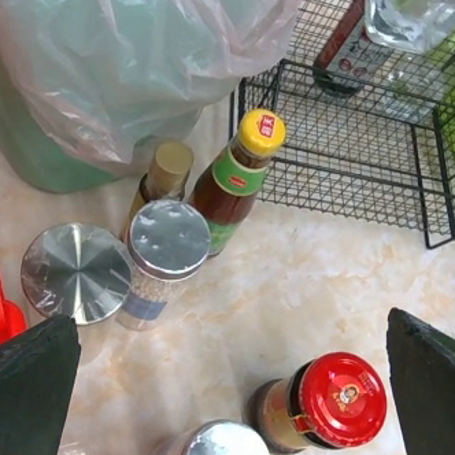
To make space for a caption beside the small bottle at pixel 229,184, away from the red-lidded jar at pixel 330,406, should the image be padded on the right or left edge?
Left.
Viewing the camera frame through a mirror by mistake, on which side of the gripper would the red-lidded jar at pixel 330,406 seem to be, right or left?
Left.
